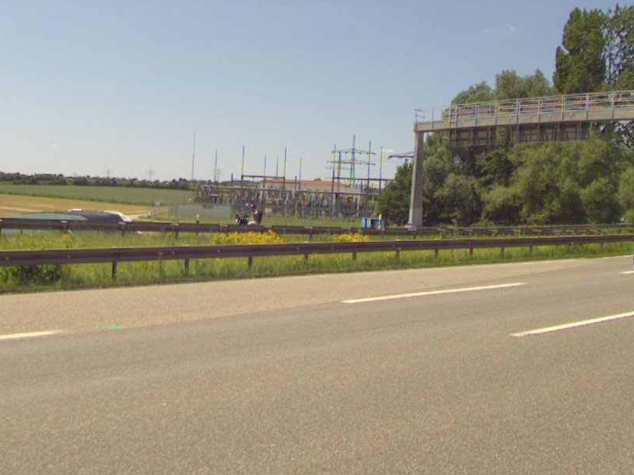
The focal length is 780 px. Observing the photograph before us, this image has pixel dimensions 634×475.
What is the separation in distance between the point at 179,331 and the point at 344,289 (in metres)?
6.31

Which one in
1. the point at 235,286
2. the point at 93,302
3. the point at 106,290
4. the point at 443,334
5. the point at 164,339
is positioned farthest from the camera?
the point at 235,286

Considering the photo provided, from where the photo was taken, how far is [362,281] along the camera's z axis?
1806 cm

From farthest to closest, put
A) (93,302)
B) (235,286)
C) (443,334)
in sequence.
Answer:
(235,286)
(93,302)
(443,334)

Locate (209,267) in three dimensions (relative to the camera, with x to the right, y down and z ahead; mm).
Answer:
(-2652, 713, 18905)

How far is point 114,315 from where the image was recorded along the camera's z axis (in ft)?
37.2

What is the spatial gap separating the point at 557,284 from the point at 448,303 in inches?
217

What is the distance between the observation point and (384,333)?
1021 cm

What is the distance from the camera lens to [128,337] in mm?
9377

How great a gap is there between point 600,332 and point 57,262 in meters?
10.0

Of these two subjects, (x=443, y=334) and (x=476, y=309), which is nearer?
(x=443, y=334)

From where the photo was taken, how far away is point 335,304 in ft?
43.5

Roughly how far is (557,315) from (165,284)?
801 centimetres

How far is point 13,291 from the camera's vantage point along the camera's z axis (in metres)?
14.1

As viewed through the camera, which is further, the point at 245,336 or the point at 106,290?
the point at 106,290

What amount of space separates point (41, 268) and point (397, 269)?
9.98 meters

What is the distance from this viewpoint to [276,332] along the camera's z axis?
394 inches

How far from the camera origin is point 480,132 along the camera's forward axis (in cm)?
5445

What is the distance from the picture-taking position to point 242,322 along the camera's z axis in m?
11.0

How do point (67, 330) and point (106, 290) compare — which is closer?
point (67, 330)

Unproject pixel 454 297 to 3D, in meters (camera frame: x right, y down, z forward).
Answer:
(2.51, 1.07, 14.90)

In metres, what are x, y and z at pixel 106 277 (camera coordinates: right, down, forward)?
(-4.44, 0.82, 16.04)

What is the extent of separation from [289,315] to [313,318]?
1.24 feet
